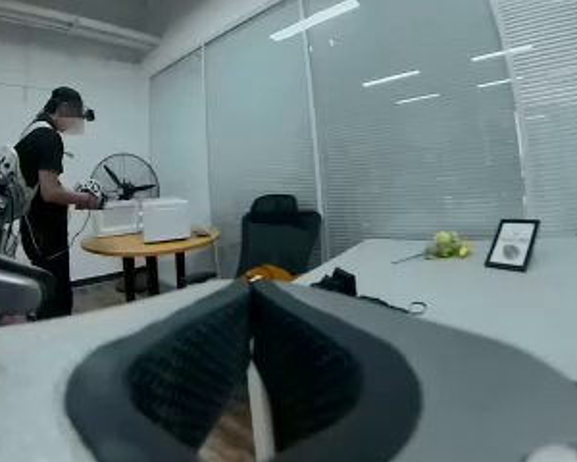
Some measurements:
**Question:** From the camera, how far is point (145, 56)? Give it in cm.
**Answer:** 284.3

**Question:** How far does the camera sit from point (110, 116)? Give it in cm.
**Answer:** 270.7

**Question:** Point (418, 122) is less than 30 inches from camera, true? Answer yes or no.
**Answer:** no

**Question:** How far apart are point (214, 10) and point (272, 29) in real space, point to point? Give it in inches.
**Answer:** 32.2

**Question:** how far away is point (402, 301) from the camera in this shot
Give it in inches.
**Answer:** 35.3

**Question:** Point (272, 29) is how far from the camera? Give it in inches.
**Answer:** 70.1

